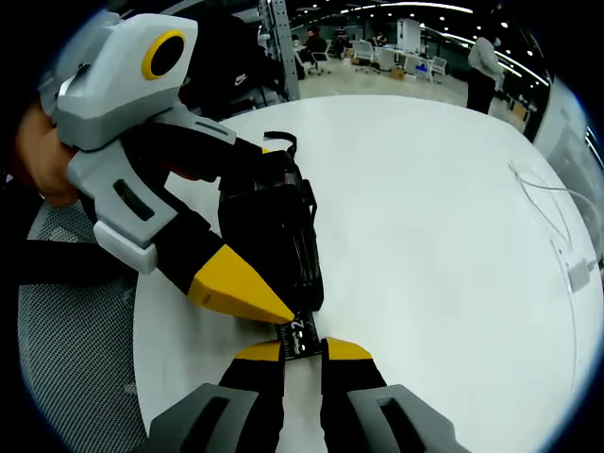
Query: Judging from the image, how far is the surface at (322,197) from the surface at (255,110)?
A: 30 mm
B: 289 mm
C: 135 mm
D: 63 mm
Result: B
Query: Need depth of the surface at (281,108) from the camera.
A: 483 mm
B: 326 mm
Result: B
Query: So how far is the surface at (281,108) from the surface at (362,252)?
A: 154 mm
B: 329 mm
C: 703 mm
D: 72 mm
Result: B
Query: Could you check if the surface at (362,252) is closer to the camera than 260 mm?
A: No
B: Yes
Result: B
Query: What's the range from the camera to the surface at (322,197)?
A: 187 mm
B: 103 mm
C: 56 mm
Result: A
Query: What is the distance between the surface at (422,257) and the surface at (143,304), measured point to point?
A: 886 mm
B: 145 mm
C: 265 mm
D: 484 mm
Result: C
